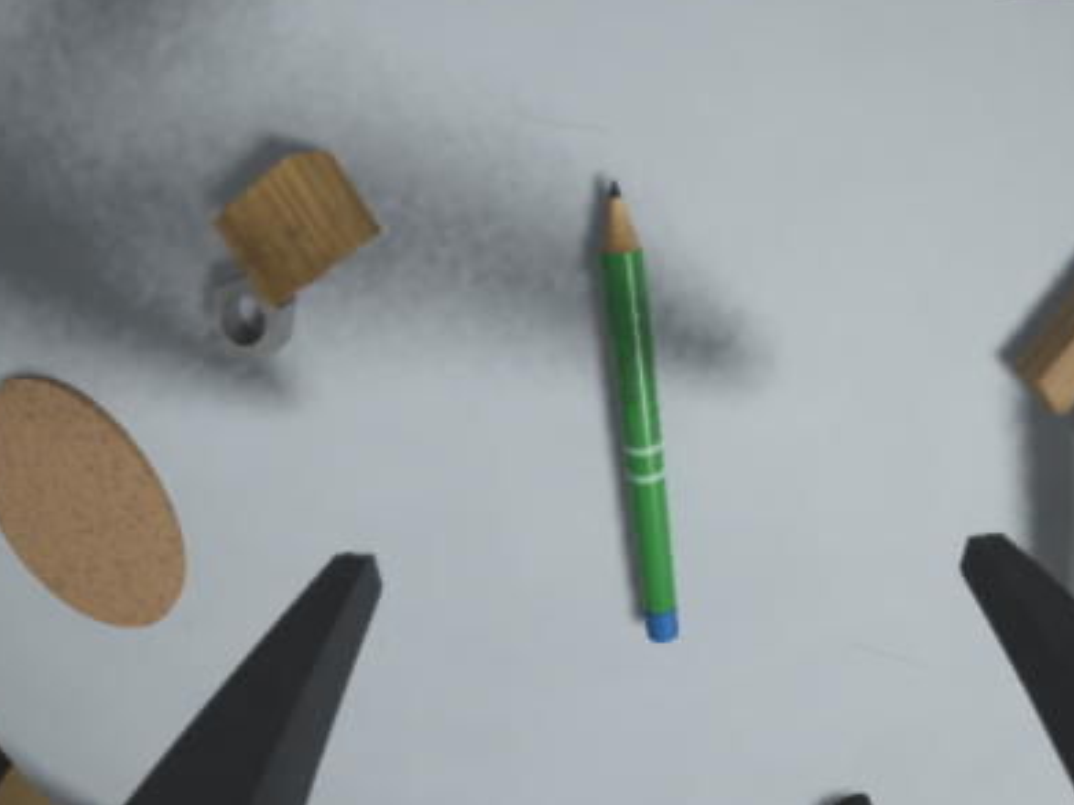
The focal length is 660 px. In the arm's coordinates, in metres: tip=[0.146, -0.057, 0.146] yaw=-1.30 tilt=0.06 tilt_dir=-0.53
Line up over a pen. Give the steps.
Pen: pixel (638, 416)
Where the gripper would land: (656, 449)
Error right in the image ≈ -0.005 m
Error up in the image ≈ 0.009 m
Image right, in the arm's axes = (cos(yaw), sin(yaw)) = (cos(-1.30), sin(-1.30)) = (0.267, -0.964)
Image up, in the arm's axes = (-sin(yaw), cos(yaw)) = (0.964, 0.267)
Move = error right × image right + error up × image up = -0.005 × (0.267, -0.964) + 0.009 × (0.964, 0.267) = (0.007, 0.007) m
Target = tip + move = (0.146, -0.057) + (0.007, 0.007) = (0.153, -0.050) m
Length of the move = √(0.007² + 0.007²) = 0.010 m
Lined up to begin with (within 0.02 m)? 0.010 < 0.02, so yes
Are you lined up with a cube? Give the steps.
Cube: pixel (295, 223)
Where the gripper would land: (656, 449)
Error right in the image ≈ -0.073 m
Error up in the image ≈ 0.059 m
Image right, in the arm's axes = (cos(yaw), sin(yaw)) = (cos(-1.30), sin(-1.30)) = (0.267, -0.964)
Image up, in the arm's axes = (-sin(yaw), cos(yaw)) = (0.964, 0.267)
Move = error right × image right + error up × image up = -0.073 × (0.267, -0.964) + 0.059 × (0.964, 0.267) = (0.037, 0.086) m
Target = tip + move = (0.146, -0.057) + (0.037, 0.086) = (0.183, 0.029) m
Length of the move = √(0.037² + 0.086²) = 0.094 m
Lined up (within 0.02 m)? 0.094 ≥ 0.02, so no
